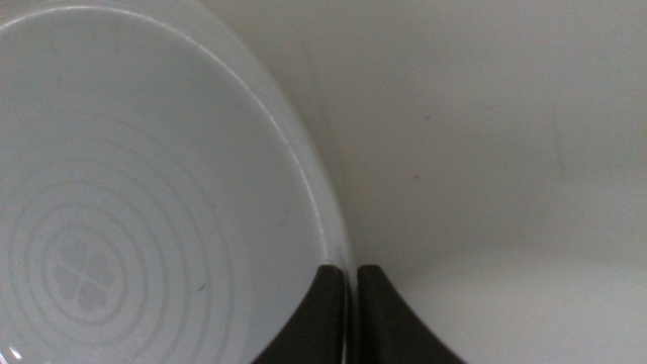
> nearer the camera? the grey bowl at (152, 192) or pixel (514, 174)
pixel (514, 174)
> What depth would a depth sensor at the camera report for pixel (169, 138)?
0.139 m
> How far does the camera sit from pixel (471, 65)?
0.121 m
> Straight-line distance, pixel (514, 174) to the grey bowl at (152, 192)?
0.106 m
